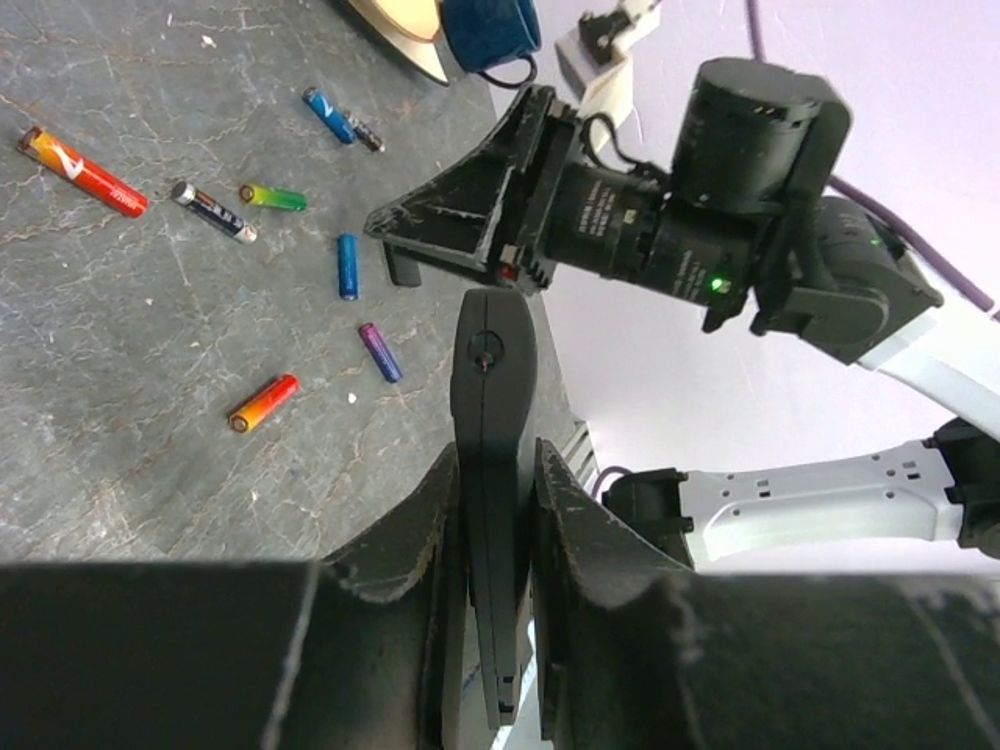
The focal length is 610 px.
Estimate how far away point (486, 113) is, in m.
0.737
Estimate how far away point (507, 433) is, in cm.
9.5
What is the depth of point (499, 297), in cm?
10.4
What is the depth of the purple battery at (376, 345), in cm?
41.3
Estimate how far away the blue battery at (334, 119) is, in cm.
37.8
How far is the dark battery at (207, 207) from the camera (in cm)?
27.3
